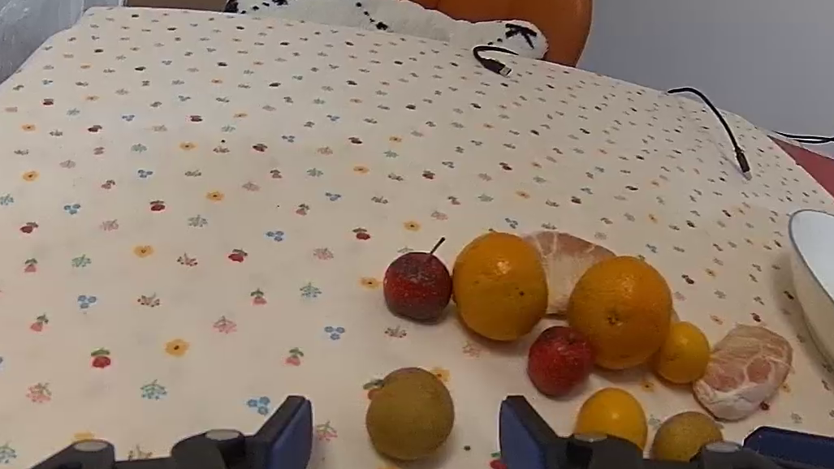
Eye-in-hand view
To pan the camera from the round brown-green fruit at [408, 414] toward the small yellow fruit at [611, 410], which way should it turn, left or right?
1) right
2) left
1

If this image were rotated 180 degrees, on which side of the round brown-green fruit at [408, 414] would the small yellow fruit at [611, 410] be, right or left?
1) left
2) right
1

